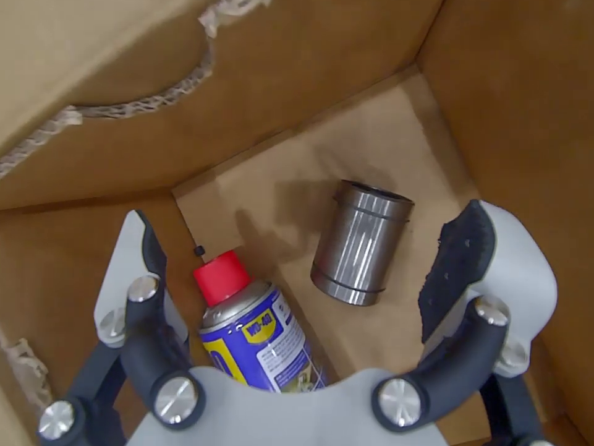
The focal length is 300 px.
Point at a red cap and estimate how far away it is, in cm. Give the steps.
Pixel: (222, 278)
Endpoints: (201, 290), (243, 265)
Span in pixels = √((243 − 201)² + (290 − 265)²) = 49 px
Real span ≈ 3.4 cm
Distance = focal length × real span ÷ span in pixels = 300 × 3.4 ÷ 49 = 20.8 cm
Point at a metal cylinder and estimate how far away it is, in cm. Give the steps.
Pixel: (363, 243)
Endpoints: (339, 301), (378, 189)
Span in pixels = √((378 − 339)² + (301 − 189)²) = 119 px
Real span ≈ 7.1 cm
Distance = focal length × real span ÷ span in pixels = 300 × 7.1 ÷ 119 = 17.9 cm
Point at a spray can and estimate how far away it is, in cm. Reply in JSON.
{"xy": [252, 334], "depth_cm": 18.5}
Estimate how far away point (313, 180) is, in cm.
22.7
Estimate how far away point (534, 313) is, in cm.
7.1
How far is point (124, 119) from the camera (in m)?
0.106
